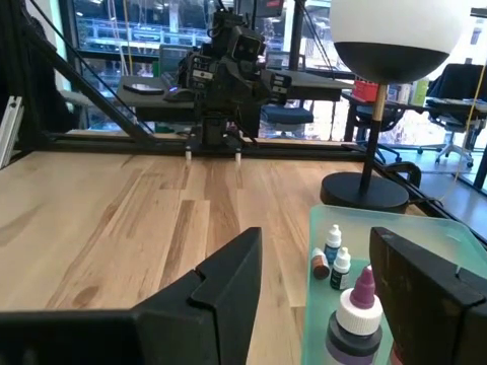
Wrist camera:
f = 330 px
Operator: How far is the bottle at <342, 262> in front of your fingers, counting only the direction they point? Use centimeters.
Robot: approximately 20.5 cm
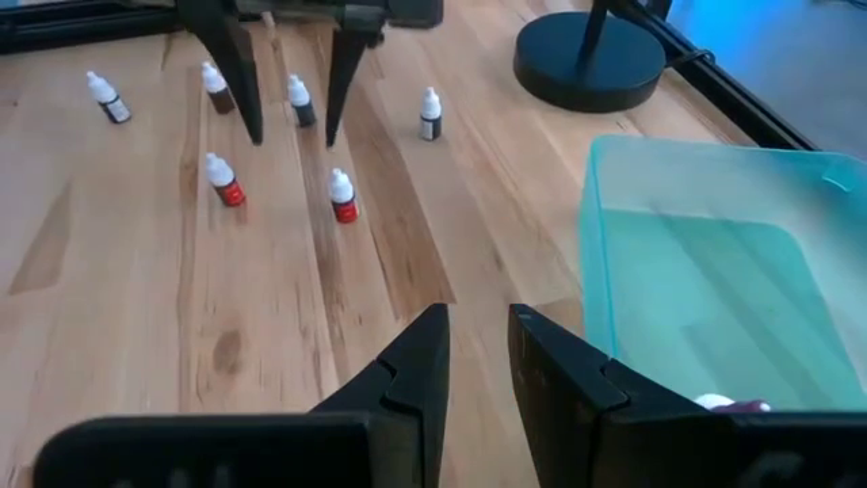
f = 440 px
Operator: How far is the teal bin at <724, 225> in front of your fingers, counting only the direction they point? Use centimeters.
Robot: approximately 23.5 cm
